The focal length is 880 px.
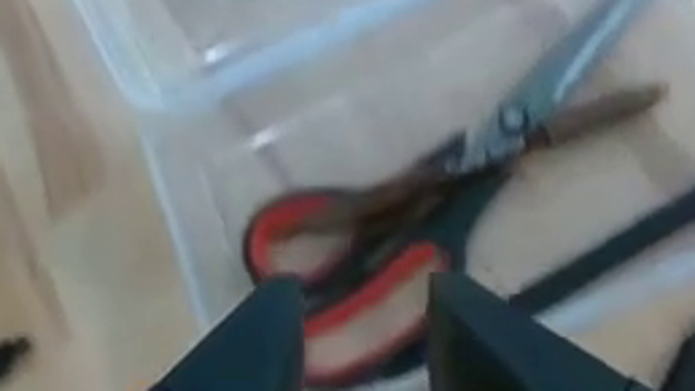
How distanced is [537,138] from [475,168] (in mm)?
24

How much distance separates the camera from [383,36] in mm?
344

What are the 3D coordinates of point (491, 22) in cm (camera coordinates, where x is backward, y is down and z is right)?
(-33.4, -6.5, 5.4)

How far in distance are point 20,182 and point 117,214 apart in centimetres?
5.1

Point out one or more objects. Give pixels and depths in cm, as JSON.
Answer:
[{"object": "red-handled scissors", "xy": [445, 203], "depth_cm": 30.8}, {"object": "black pen", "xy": [642, 233], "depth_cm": 29.4}]

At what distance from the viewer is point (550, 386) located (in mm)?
77

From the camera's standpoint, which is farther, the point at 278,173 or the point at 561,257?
the point at 278,173

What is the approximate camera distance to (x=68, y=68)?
14.89 inches

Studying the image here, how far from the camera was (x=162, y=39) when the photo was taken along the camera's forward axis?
37.0 centimetres

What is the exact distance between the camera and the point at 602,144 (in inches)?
12.22

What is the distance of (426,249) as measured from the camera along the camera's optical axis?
1.003ft

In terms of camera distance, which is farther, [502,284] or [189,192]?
[189,192]

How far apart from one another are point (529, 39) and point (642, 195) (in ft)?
0.234

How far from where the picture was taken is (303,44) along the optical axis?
0.352 metres

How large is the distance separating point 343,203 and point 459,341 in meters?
0.222

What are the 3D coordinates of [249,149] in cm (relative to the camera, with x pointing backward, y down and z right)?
(-34.5, -1.8, -3.9)

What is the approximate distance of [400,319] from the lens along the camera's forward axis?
0.310m
